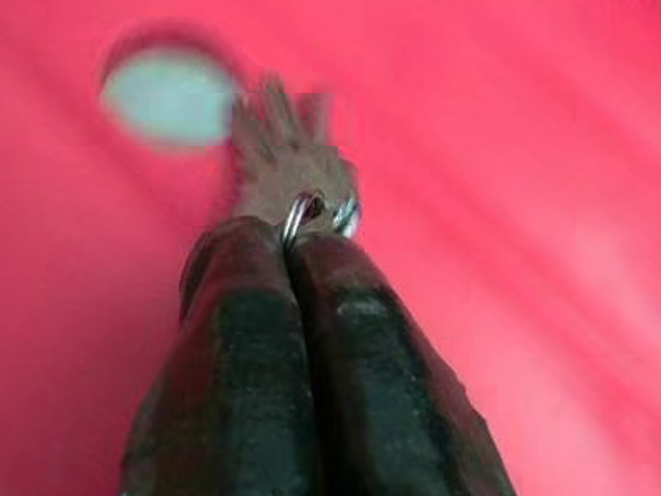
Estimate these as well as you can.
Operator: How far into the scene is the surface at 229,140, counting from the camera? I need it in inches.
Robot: 5.2 inches or so.
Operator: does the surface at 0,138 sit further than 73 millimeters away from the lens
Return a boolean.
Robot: True
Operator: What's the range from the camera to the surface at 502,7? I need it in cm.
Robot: It's 16.2 centimeters away.
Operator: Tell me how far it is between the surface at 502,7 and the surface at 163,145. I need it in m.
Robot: Estimated: 0.089 meters.
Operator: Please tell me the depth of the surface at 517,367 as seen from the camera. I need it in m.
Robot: Depth: 0.125 meters.
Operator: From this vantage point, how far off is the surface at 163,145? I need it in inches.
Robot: Roughly 5.0 inches from the viewpoint.
